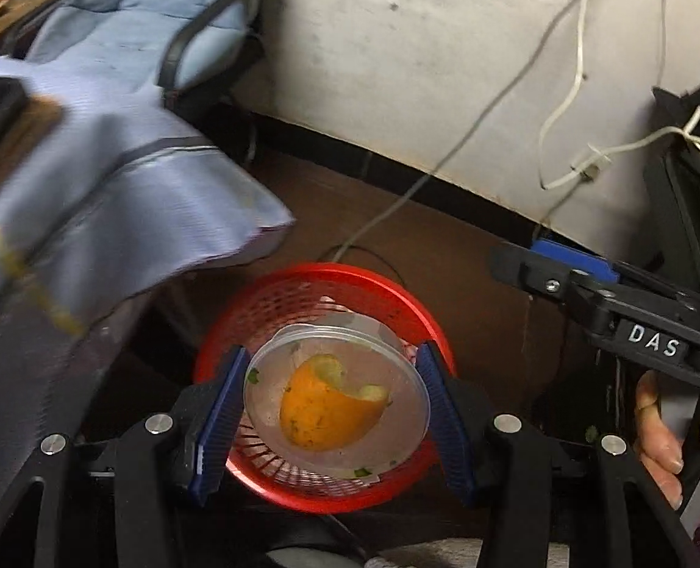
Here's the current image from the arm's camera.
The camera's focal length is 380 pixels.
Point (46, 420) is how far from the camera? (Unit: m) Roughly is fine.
That's 0.12 m.

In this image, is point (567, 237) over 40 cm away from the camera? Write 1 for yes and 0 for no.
1

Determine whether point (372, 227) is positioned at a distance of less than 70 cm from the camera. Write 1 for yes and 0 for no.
0

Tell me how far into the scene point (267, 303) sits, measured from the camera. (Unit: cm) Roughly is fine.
Close to 33 cm.

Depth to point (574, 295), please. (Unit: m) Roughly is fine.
About 0.13 m from the camera.

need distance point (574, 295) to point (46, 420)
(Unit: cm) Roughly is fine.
My estimate is 23 cm.

